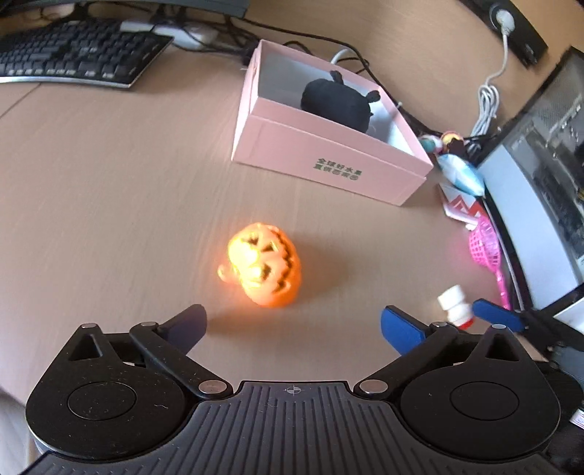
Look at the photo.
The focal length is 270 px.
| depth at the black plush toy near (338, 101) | 28 cm. |
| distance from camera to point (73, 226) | 15 cm. |
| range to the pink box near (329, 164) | 25 cm. |
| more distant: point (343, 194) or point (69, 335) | Point (343, 194). |
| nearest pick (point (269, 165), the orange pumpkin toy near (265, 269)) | The orange pumpkin toy near (265, 269). |
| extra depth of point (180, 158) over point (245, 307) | 4 cm. |
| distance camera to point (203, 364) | 14 cm. |
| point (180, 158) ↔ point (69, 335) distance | 17 cm. |
